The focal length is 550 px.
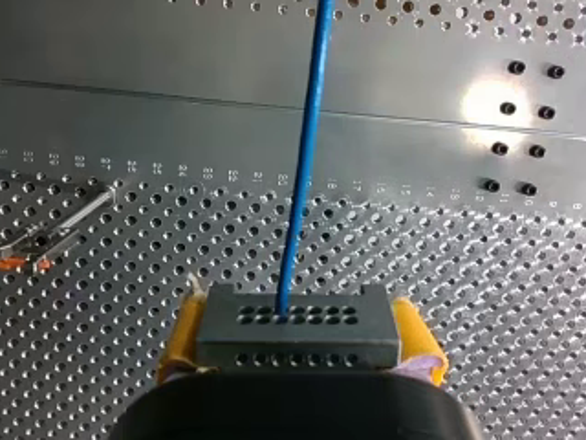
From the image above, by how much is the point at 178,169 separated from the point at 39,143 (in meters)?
0.108

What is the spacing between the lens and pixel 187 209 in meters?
0.447

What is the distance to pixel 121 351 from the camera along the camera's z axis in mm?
481

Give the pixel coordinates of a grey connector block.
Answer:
[297,321]

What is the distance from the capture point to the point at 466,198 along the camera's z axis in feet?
1.470

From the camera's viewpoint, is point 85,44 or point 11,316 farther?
point 11,316

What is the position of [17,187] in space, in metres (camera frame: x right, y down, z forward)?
(-0.219, -0.025, 0.440)

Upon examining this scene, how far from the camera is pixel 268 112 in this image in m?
0.427

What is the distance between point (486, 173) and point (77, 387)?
0.397 m

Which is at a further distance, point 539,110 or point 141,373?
point 141,373

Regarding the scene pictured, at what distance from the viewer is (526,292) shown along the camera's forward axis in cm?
47.2

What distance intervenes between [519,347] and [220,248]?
27.6 cm

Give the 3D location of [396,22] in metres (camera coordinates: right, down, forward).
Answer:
(0.076, -0.144, 0.410)

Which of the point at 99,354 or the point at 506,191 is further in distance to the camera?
the point at 99,354

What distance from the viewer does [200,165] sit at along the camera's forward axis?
0.438 metres

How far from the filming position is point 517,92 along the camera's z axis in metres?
0.425

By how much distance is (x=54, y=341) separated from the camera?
0.478 metres

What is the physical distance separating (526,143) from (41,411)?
18.76 inches

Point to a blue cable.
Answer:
(304,173)
